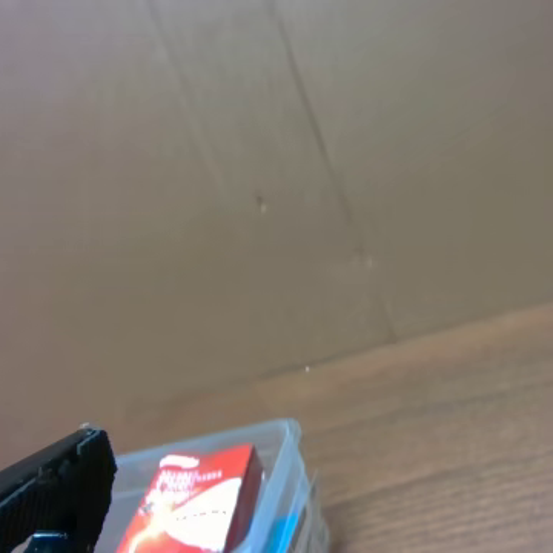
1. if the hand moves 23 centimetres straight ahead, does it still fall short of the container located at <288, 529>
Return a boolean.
false
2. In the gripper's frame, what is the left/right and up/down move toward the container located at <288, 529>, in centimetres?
Move the gripper 3.6 centimetres left and 20.9 centimetres down.
